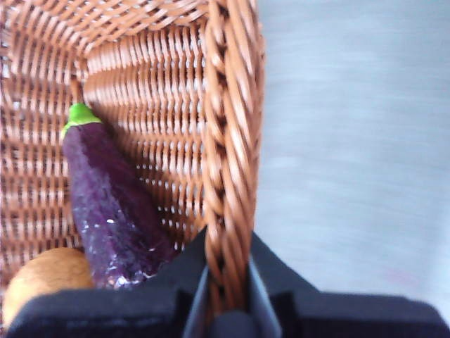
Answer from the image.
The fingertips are 5.7 in off the work surface.
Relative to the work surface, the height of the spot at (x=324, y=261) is 0.0 in.
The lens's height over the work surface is 10.4 in.
